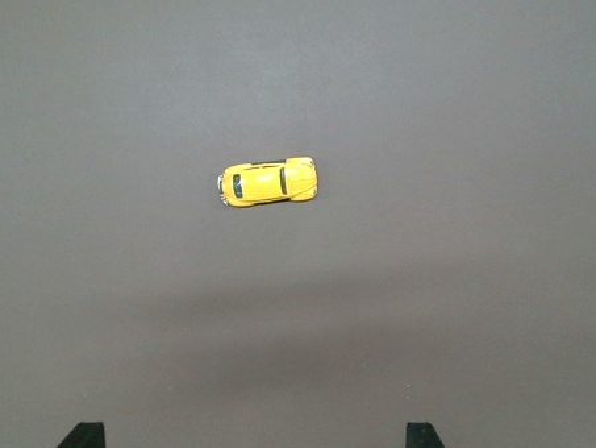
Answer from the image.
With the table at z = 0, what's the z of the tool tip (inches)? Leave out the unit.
16.9

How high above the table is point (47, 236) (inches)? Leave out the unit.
0.0

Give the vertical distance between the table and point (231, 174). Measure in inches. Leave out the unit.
0.7

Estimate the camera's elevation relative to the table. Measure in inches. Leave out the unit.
23.0

